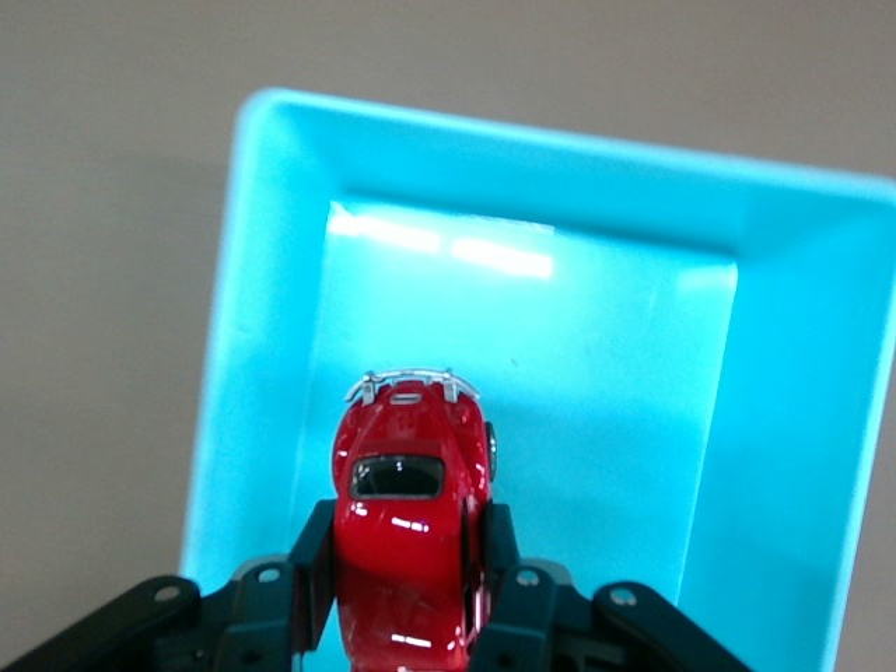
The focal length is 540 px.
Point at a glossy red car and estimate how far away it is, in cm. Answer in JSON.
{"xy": [409, 532], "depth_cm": 13.0}
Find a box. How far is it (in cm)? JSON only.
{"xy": [616, 420], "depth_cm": 29.5}
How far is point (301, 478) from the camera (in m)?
0.296
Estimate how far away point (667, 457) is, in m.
0.296
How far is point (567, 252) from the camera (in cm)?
29.1
